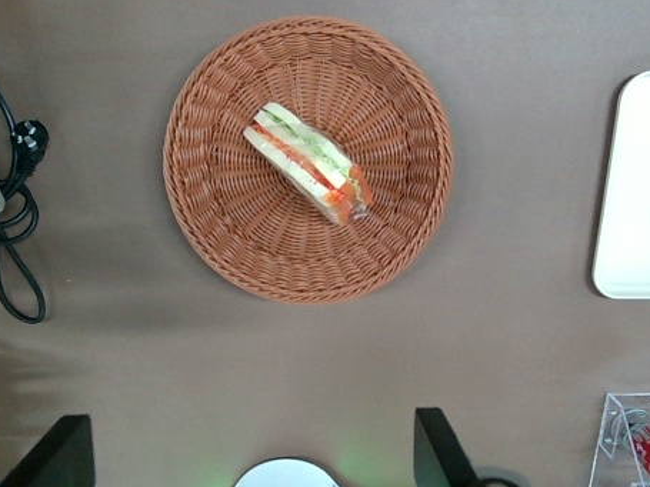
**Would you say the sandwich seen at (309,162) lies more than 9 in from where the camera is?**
Yes.

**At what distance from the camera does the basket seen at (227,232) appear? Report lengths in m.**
0.608 m.

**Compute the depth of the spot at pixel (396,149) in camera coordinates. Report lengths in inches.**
23.6 in.

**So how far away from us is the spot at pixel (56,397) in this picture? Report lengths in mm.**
681 mm.

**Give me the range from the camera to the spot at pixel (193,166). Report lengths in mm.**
579 mm.

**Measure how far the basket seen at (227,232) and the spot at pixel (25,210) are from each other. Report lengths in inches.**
8.9 in.

